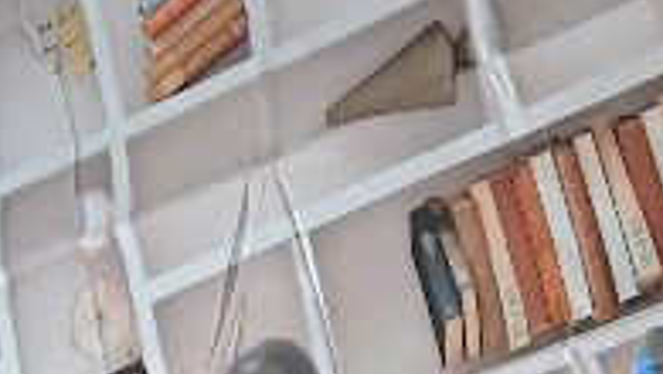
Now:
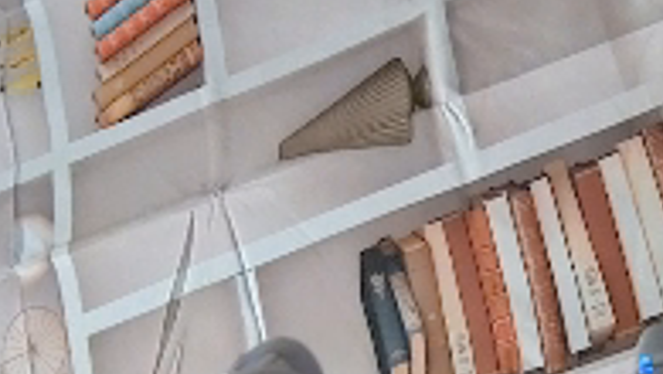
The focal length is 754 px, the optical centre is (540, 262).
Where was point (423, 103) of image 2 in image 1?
[466, 64]
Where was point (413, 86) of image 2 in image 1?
[455, 48]
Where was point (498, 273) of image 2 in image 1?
[545, 228]
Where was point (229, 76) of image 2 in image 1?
[275, 47]
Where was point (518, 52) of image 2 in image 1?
[558, 10]
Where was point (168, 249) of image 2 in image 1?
[224, 217]
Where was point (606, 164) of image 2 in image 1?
[648, 117]
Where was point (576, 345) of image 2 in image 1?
[624, 294]
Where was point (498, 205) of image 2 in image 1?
[542, 161]
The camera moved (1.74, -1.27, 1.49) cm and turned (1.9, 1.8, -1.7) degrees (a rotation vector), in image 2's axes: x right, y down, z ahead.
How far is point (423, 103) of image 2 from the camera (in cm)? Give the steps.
Same point in image 1: (466, 64)
Lens distortion: small, but non-square pixels can throw off triangulation
Depth by eye ≈ 58.7 cm
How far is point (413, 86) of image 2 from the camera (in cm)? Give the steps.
Same point in image 1: (455, 48)
Lens distortion: small, but non-square pixels can throw off triangulation
Depth by eye ≈ 59.6 cm
